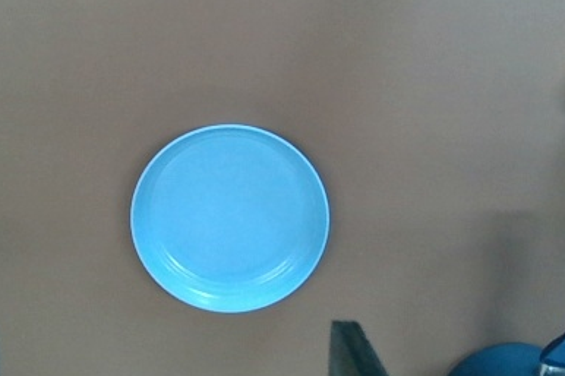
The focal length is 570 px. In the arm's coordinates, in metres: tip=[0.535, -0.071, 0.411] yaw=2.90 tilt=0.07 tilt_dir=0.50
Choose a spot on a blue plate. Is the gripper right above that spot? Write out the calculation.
Blue plate: at (229, 209)
Spot straight below the gripper: (211, 120)
Gap right in the image ~ 0.017 m
Gap up in the image ~ -0.094 m
Image right, in the arm's axes = (cos(yaw), sin(yaw)) = (cos(2.90), sin(2.90)) = (-0.971, 0.239)
Image up, in the arm's axes = (-sin(yaw), cos(yaw)) = (-0.239, -0.971)
Move = gap right * image right + gap up * image up = 0.017 * (-0.971, 0.239) + (-0.094) * (-0.239, -0.971) = (0.006, 0.095) m
Goal = tip + move = (0.535, -0.071) + (0.006, 0.095) = (0.541, 0.024) m
Length of the move = sqrt(0.006**2 + 0.095**2) = 0.095 m
Lined up (within 0.02 m)? 0.095 >= 0.02, so no
